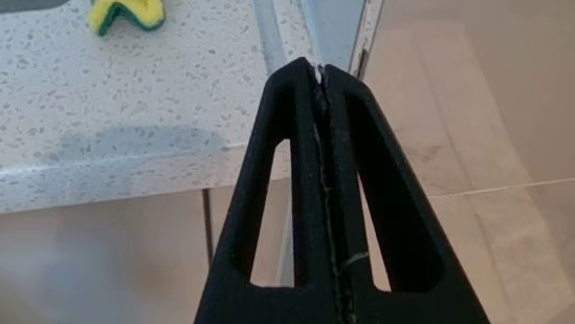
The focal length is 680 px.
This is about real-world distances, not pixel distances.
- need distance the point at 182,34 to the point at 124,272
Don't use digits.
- seventeen centimetres
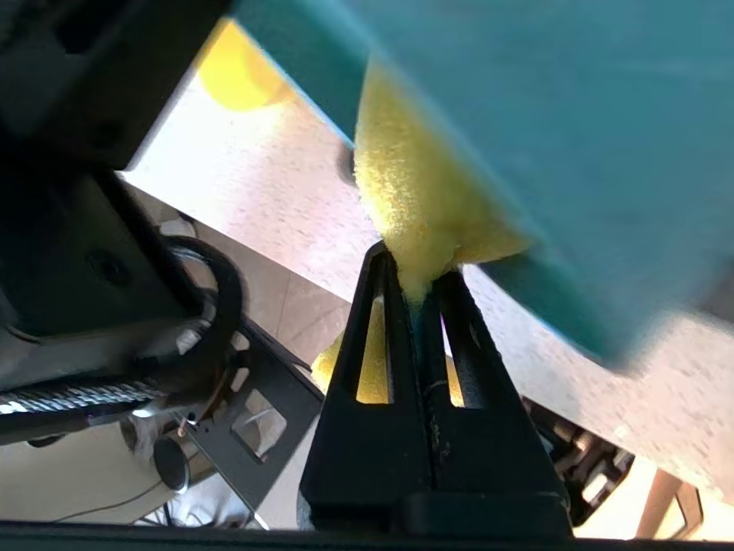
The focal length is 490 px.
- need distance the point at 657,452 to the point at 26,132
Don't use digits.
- thirty-seven centimetres
